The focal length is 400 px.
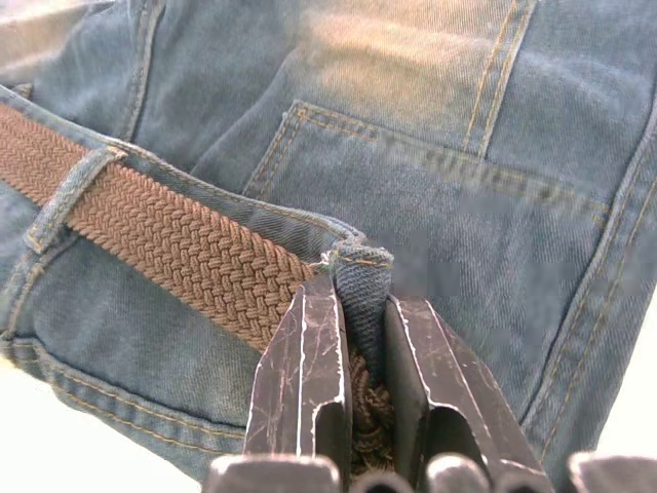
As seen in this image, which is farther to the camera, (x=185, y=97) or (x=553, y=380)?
(x=185, y=97)

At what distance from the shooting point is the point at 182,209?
124 mm

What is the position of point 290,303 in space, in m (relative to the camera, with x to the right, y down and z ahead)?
(-0.010, 0.015, 0.102)

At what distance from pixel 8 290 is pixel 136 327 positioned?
0.057 metres

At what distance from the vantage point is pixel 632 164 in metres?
0.146

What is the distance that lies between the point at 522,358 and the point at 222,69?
0.613 feet

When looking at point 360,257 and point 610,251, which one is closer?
point 360,257

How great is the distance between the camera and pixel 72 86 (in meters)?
0.223

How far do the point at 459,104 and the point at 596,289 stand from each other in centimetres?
8.8

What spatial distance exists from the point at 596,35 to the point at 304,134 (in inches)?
5.06

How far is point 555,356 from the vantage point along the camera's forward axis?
134 millimetres

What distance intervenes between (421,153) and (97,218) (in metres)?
0.128

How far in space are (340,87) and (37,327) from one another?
0.524 feet

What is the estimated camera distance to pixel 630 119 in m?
0.152

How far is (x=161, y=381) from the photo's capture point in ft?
0.467

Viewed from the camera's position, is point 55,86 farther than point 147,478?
Yes

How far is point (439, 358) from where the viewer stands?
65 mm

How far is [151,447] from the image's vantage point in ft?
0.460

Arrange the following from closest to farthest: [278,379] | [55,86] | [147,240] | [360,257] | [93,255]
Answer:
[278,379] < [360,257] < [147,240] < [93,255] < [55,86]

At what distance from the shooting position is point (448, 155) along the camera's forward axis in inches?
6.36

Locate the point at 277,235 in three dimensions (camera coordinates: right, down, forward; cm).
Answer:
(-2.0, -0.4, 15.7)

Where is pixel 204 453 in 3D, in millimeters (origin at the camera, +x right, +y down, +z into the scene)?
(-42, 69, 133)

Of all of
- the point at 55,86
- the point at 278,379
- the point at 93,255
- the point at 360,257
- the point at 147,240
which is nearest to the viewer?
the point at 278,379
